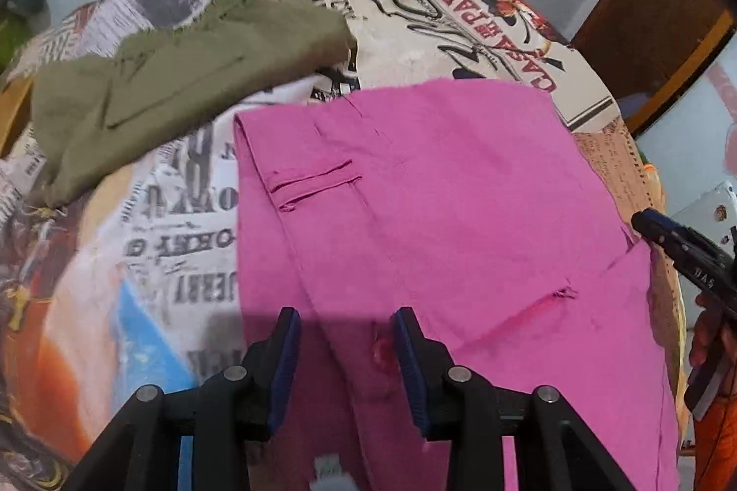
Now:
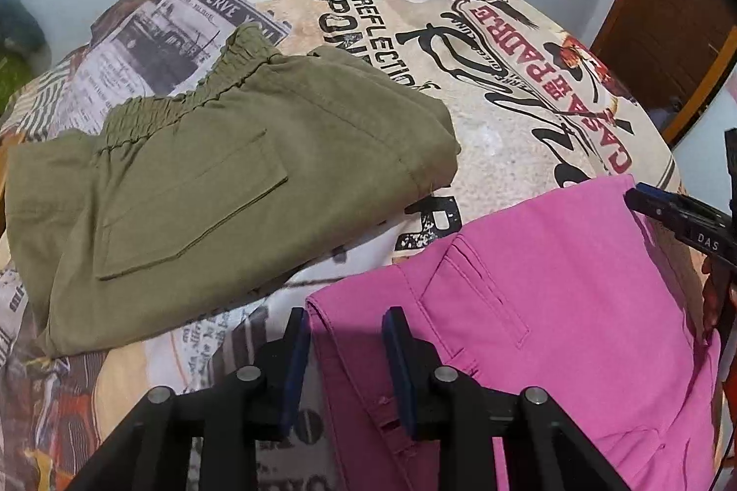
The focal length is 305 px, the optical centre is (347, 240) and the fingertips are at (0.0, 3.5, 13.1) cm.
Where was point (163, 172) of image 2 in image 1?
[163, 67]
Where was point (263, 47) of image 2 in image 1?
out of view
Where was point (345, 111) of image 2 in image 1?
[284, 23]
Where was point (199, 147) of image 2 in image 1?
[190, 51]
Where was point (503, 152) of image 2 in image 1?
[405, 56]
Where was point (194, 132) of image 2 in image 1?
[188, 44]
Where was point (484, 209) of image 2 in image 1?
[378, 85]
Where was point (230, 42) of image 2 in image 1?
out of view
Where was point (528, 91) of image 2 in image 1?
[453, 27]
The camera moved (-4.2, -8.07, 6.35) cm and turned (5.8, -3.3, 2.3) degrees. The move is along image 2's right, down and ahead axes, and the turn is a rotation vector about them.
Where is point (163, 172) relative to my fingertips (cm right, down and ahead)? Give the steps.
Same point in image 1: (163, 67)
Lens distortion: too large to triangulate
Estimated depth ≈ 15.0 cm
Right of the camera ≈ -10.7 cm
Down from the camera ≈ -4.0 cm
Offset = (right, down, depth) − fingertips = (-10.7, -4.0, 15.0) − (0.0, 3.5, 13.1) = (-10.7, -7.5, 1.9) cm
Between the fingers? no
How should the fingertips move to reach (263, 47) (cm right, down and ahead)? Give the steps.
Same point in image 1: out of view, so can't triangulate
Estimated depth ≈ 17.7 cm
Right of the camera ≈ -5.9 cm
Down from the camera ≈ -13.6 cm
Offset = (right, down, depth) − fingertips = (-5.9, -13.6, 17.7) − (0.0, 3.5, 13.1) = (-5.9, -17.1, 4.6) cm
Between the fingers? no
